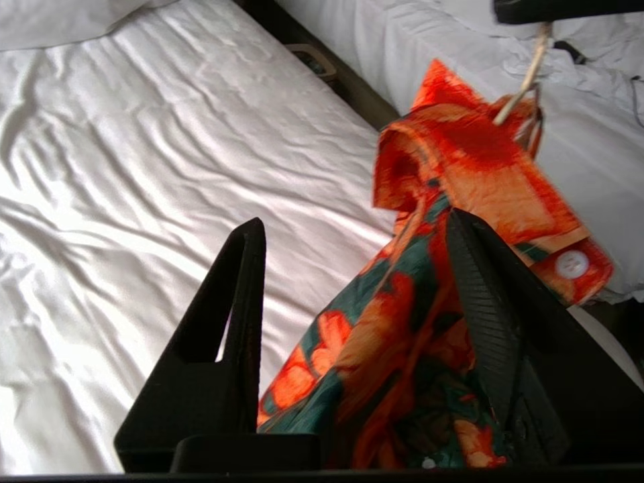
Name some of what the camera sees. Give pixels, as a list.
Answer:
- shirt (383, 335)

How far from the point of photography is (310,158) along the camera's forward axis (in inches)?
28.08

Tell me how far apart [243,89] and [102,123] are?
257mm

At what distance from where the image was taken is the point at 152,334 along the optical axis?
1.546 feet

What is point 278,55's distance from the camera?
3.038 ft

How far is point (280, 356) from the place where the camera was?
0.486 meters

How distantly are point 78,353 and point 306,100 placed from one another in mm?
585

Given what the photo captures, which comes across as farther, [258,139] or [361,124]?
[361,124]

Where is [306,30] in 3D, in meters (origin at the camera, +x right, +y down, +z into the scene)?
(-0.057, -0.801, 1.659)

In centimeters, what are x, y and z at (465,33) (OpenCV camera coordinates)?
(40.4, -58.7, 123.3)

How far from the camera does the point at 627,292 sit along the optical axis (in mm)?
1083

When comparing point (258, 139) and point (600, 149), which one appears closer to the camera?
point (258, 139)

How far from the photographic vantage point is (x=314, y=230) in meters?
0.614

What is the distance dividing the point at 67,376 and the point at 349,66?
135.4 centimetres

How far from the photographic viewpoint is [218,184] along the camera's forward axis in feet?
2.092

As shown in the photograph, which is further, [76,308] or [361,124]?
[361,124]

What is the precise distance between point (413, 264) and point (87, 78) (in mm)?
788

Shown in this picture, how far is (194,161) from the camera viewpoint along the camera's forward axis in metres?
0.660
